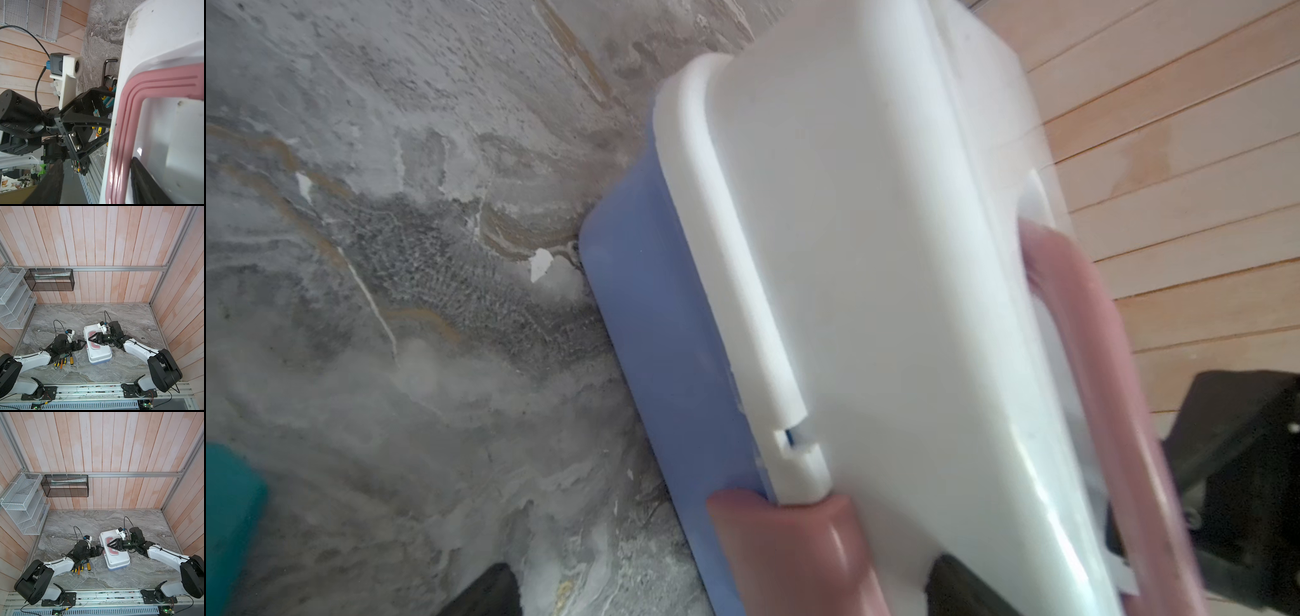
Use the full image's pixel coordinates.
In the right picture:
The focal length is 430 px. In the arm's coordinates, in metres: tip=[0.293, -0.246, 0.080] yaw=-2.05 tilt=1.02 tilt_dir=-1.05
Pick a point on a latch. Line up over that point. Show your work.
Latch: at (805, 573)
Spot straight below the gripper: (579, 556)
Offset right in the image ≈ 0.025 m
Offset up in the image ≈ -0.001 m
Image right, in the arm's axes = (cos(yaw), sin(yaw)) = (cos(-2.05), sin(-2.05)) = (-0.461, -0.887)
Image up, in the arm's axes = (-sin(yaw), cos(yaw)) = (0.887, -0.461)
Move = offset right * image right + offset up * image up = 0.025 * (-0.461, -0.887) + (-0.001) * (0.887, -0.461) = (-0.012, -0.022) m
Target = tip + move = (0.293, -0.246) + (-0.012, -0.022) = (0.281, -0.268) m
Distance to move = sqrt((-0.012)^2 + (-0.022)^2) = 0.025 m
Lined up to begin with (within 0.02 m)? 0.025 >= 0.02, so no
